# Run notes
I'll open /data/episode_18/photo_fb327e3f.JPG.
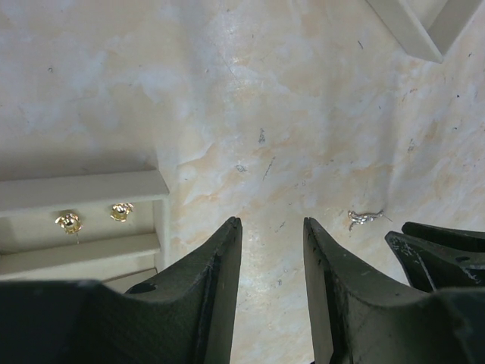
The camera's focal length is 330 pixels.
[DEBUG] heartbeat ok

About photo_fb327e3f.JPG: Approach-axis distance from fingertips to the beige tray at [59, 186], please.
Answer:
Approximately 21 mm
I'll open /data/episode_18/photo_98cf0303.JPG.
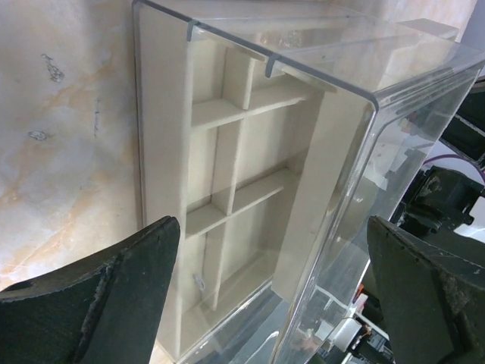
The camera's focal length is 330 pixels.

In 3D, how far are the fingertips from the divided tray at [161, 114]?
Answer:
Approximately 68 mm
